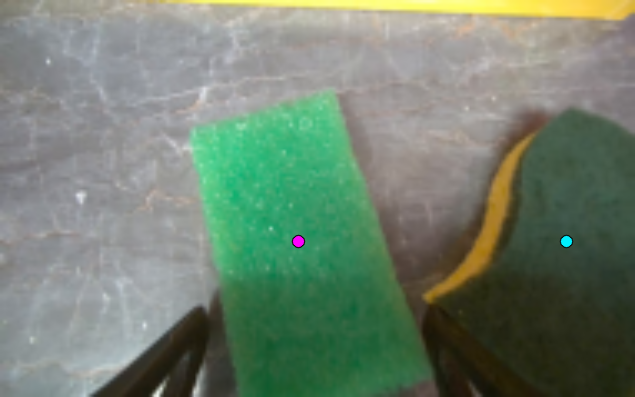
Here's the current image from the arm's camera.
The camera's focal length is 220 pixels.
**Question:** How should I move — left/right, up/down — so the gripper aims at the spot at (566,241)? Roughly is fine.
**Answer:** right by 10 cm, up by 3 cm

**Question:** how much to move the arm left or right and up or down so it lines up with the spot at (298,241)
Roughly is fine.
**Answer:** left by 0 cm, up by 3 cm

